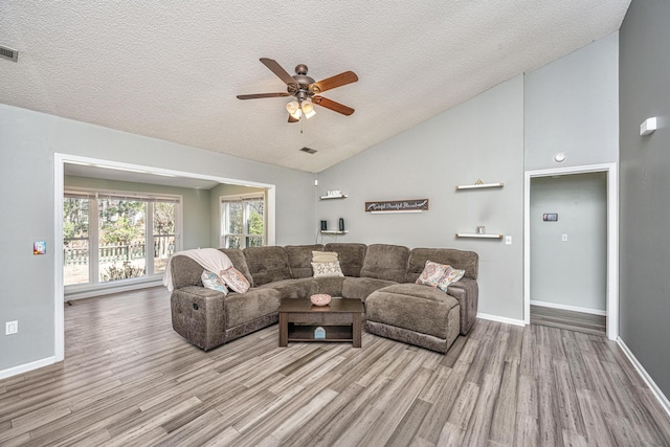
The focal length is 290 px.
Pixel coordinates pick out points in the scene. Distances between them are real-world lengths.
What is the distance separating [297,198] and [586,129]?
4.56 meters

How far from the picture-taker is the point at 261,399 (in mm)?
2248

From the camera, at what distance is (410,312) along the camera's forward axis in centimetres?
319

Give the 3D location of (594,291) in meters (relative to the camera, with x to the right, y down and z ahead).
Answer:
(3.93, 1.03, 4.32)

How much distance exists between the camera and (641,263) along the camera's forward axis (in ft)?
8.96

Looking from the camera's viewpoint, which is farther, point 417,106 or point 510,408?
point 417,106

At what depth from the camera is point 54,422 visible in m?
2.01

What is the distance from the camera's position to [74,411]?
83.4 inches

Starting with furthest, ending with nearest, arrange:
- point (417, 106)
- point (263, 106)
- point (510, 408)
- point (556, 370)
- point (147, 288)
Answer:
point (147, 288) > point (417, 106) > point (263, 106) > point (556, 370) > point (510, 408)

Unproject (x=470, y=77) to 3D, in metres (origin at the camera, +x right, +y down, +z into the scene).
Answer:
(1.78, -1.91, 3.75)

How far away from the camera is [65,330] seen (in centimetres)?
375

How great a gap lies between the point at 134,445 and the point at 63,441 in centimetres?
49

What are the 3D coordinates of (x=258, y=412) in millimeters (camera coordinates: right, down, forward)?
(-565, 1390, 2094)

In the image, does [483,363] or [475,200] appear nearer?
[483,363]

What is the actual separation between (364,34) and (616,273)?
156 inches

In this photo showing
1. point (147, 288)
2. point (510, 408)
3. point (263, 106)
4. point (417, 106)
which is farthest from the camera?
point (147, 288)

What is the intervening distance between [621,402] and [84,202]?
8191 millimetres

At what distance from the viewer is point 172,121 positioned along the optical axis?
3363mm

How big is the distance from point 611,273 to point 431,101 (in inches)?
124

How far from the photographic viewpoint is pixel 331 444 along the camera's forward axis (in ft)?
5.90

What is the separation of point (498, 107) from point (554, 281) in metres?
2.92

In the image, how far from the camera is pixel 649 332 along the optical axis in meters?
2.50
